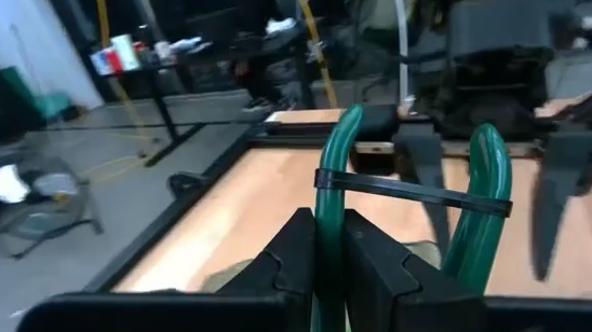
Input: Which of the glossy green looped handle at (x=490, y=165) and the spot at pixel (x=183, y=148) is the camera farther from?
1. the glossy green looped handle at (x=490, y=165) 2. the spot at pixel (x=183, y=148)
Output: 2. the spot at pixel (x=183, y=148)
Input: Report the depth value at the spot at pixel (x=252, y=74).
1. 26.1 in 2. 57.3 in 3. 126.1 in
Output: 3. 126.1 in
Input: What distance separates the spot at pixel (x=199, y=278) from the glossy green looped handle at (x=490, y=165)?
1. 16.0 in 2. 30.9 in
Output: 1. 16.0 in
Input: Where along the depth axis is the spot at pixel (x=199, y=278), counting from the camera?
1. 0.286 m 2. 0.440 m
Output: 2. 0.440 m
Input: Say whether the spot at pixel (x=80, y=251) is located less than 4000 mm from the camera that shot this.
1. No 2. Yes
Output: 2. Yes
